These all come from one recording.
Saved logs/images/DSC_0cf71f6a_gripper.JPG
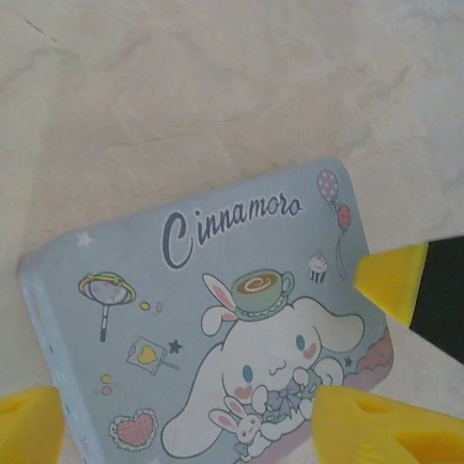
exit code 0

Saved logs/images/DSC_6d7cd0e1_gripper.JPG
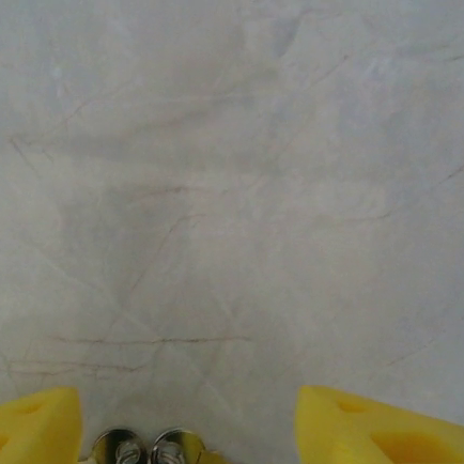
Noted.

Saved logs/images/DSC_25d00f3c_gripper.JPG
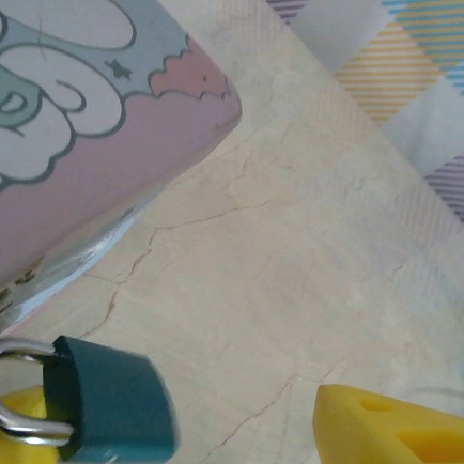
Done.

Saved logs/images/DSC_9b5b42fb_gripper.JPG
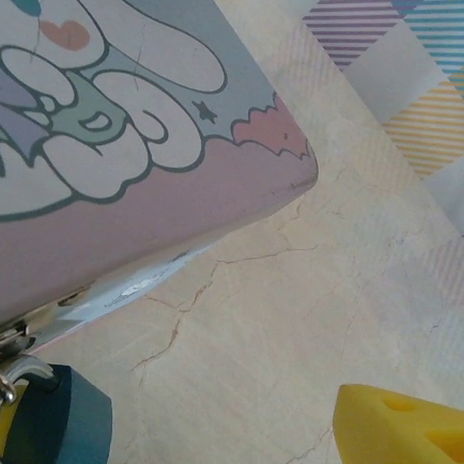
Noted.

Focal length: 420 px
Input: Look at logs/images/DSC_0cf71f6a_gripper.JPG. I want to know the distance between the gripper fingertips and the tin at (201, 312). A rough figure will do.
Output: 85 millimeters.
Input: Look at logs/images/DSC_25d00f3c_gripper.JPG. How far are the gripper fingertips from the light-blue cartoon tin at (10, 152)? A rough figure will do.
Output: 65 millimeters.
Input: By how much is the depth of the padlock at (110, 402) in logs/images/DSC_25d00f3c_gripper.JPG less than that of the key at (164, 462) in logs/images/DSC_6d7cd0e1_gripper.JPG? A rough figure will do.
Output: 27 millimeters.
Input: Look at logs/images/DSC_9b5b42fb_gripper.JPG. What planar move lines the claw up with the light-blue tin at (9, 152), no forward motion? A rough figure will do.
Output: 23 millimeters to the left, 60 millimeters up.
